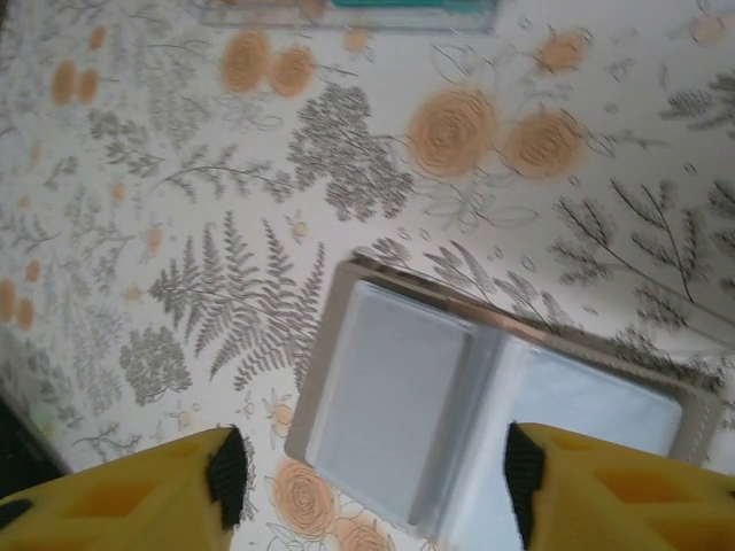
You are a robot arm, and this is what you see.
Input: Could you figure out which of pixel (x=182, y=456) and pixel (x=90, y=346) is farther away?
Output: pixel (x=90, y=346)
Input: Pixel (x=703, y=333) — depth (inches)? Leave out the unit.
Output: 6.0
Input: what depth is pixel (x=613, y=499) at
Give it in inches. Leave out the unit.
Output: 2.4
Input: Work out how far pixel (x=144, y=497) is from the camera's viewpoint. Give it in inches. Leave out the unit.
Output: 2.6
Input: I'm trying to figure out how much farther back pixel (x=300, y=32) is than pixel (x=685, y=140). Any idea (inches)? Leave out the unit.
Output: 3.6
